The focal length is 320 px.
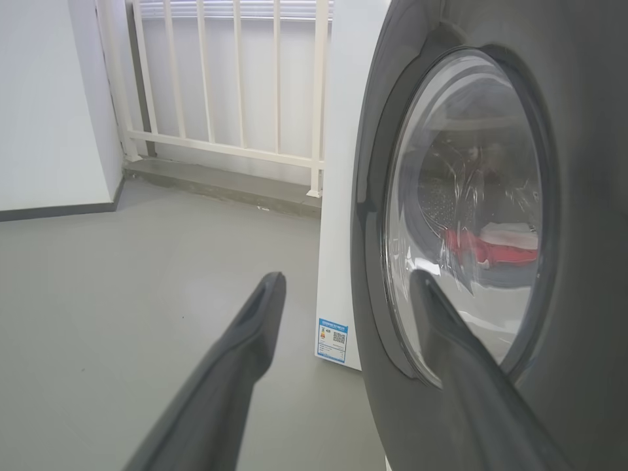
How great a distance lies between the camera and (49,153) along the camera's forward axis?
1.161m

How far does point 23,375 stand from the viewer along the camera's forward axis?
0.676m

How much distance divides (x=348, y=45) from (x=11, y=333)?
96.5 centimetres

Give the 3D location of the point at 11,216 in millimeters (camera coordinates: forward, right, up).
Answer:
(1238, -1126, 73)

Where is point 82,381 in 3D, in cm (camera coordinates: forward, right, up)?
(66.7, -46.2, -29.3)

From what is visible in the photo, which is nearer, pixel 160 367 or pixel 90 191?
pixel 160 367

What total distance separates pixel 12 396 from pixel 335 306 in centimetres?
64.4

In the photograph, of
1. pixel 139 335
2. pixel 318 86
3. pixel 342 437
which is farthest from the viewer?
pixel 318 86

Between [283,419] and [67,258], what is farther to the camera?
[67,258]

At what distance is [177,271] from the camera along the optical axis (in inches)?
39.01

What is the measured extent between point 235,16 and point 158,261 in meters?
0.828

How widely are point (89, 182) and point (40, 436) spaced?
934mm

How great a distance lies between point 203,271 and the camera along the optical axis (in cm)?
98.9

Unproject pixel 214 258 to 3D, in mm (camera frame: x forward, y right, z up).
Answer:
(1051, -314, -74)

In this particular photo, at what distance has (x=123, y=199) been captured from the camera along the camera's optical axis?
1.433 meters

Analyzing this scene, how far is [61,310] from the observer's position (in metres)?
0.847

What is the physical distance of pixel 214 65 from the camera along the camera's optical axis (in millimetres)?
1168

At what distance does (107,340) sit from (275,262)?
463 millimetres

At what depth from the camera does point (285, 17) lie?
38.58 inches

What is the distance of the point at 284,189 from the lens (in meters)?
1.352

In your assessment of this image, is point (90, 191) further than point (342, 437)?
Yes

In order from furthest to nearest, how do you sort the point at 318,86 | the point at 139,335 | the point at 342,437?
the point at 318,86
the point at 139,335
the point at 342,437

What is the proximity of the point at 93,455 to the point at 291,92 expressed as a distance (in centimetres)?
107.9
